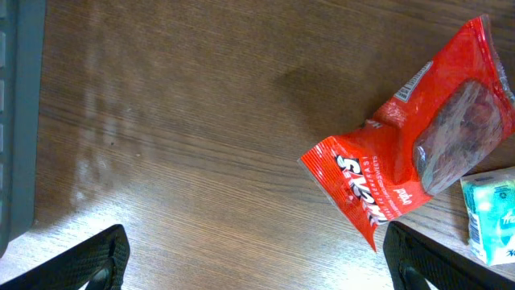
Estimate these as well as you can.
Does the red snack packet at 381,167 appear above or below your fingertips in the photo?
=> above
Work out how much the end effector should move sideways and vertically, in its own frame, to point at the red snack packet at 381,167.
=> right: 8.7 cm, down: 2.1 cm
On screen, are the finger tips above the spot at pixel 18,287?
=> yes
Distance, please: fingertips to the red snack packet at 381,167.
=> 12.4 cm
